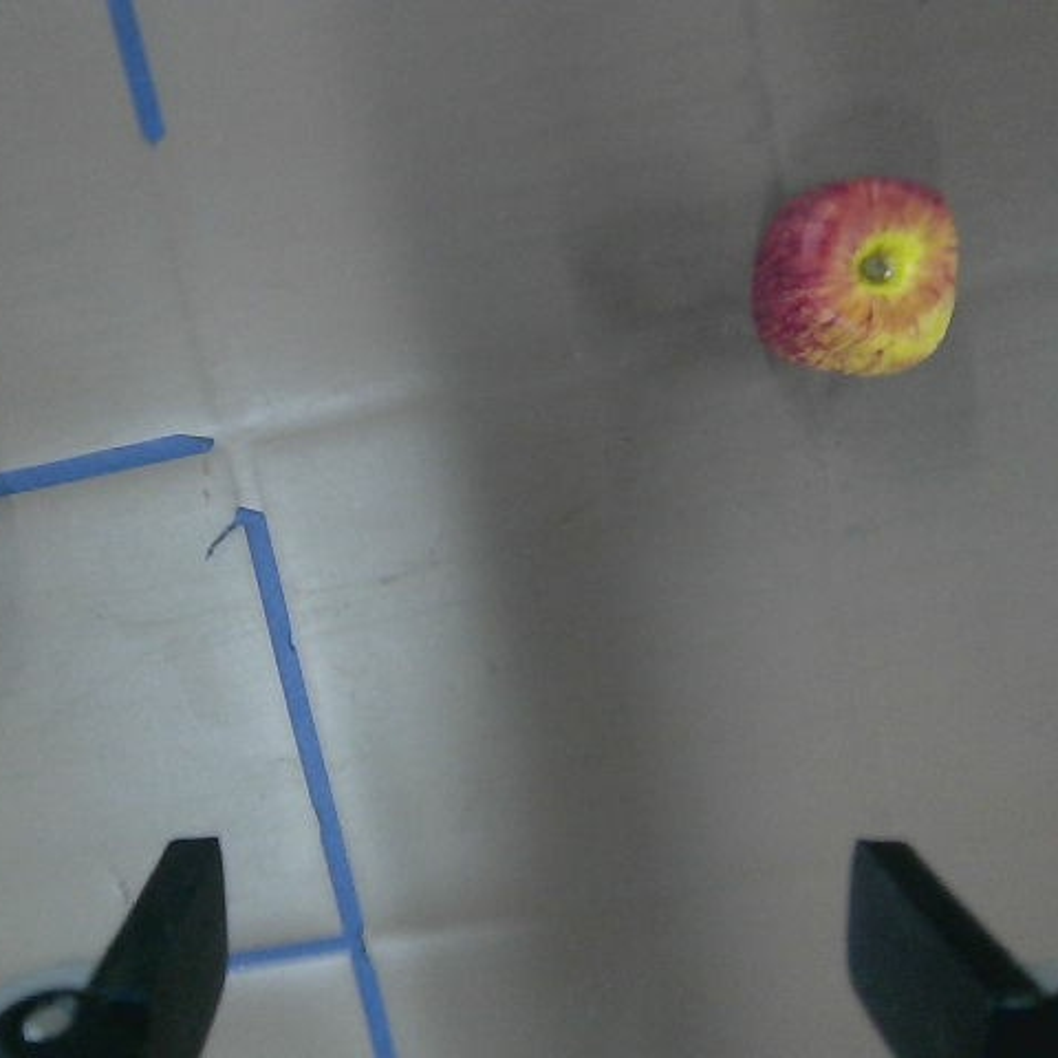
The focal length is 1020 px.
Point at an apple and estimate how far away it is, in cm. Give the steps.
Pixel: (858, 254)
Edges: (755, 268), (955, 283)
Span in the image = sqrt((955 - 755)**2 + (283 - 268)**2) = 201 px
Physical span ~ 6.6 cm
Depth = focal length * physical span / span in the image = 1020 * 6.6 / 201 = 33.5 cm
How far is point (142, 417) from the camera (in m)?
0.429
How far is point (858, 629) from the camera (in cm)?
43.1
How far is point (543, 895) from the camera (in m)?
0.461
